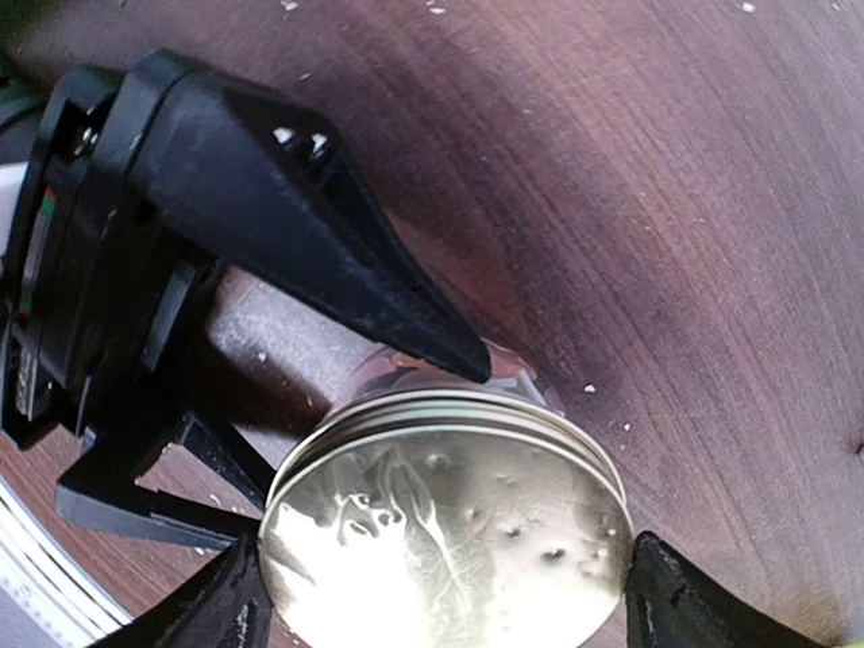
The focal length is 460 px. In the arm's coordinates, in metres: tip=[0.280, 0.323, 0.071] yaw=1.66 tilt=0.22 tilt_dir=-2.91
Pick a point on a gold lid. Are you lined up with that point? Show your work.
Gold lid: pixel (436, 529)
Spot straight below the gripper: (446, 566)
Error right in the image ≈ -0.001 m
Error up in the image ≈ 0.017 m
Image right, in the arm's axes = (cos(yaw), sin(yaw)) = (cos(1.66), sin(1.66)) = (-0.089, 0.996)
Image up, in the arm's axes = (-sin(yaw), cos(yaw)) = (-0.996, -0.089)
Move = error right · image right + error up · image up = -0.001 · (-0.089, 0.996) + 0.017 · (-0.996, -0.089) = (-0.017, -0.003) m
Goal = tip + move = (0.280, 0.323) + (-0.017, -0.003) = (0.263, 0.320) m
Length of the move = √((-0.017)² + (-0.003)²) = 0.017 m
Lined up (within 0.02 m)? 0.017 < 0.02, so yes
